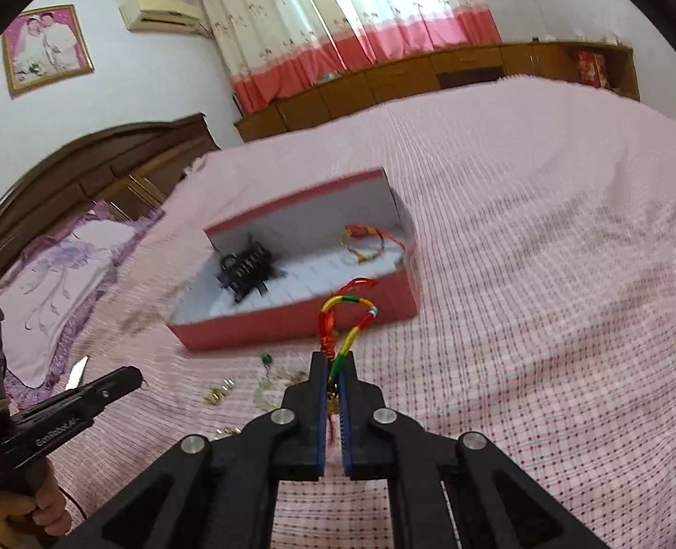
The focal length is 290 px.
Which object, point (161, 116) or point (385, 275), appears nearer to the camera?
point (385, 275)

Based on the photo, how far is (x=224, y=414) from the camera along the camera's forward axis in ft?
0.712

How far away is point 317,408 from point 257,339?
205mm

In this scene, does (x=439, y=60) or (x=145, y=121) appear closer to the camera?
(x=145, y=121)

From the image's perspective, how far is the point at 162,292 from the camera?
45.1 cm

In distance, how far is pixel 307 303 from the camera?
0.236 m

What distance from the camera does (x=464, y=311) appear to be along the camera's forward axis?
0.719 ft

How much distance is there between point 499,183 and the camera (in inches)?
13.21

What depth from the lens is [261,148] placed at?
1178mm

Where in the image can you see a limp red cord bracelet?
[345,310]

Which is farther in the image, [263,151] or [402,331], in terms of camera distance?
[263,151]

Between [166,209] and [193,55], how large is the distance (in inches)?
72.90

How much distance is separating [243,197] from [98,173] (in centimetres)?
85.2

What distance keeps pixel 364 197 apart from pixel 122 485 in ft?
1.379

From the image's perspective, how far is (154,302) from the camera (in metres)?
0.426

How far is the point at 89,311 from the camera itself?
511 mm

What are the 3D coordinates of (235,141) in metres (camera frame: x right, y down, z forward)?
(-0.841, -1.112, 2.125)

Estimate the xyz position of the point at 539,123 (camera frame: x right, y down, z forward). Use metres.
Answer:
(0.444, -0.336, 0.462)
